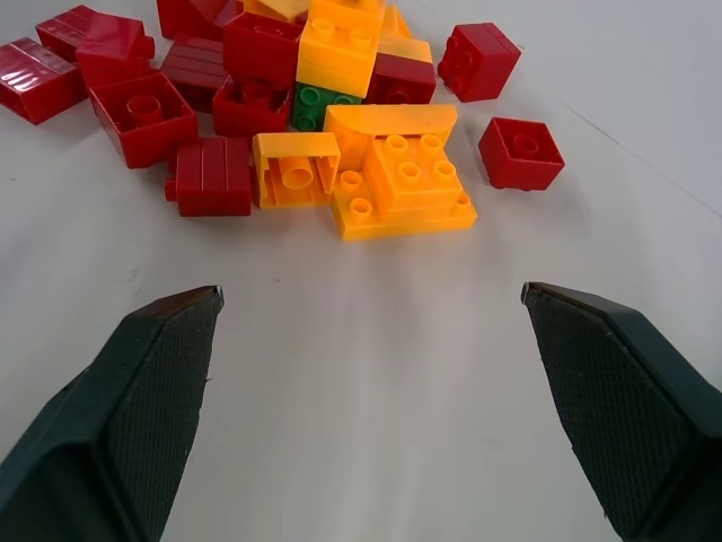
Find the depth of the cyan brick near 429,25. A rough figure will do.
No cyan brick in view, so I can't say.
In the actual world, the surface at 126,72 is how far from the red brick near 256,110? A rough figure will do.
roughly 2 in
The yellow-orange brick near 341,47 — depth? A rough figure will do.
About 7 in from the camera.
How far from the camera would you say the surface at 350,117 is? A rough figure will do.
7 in, roughly.
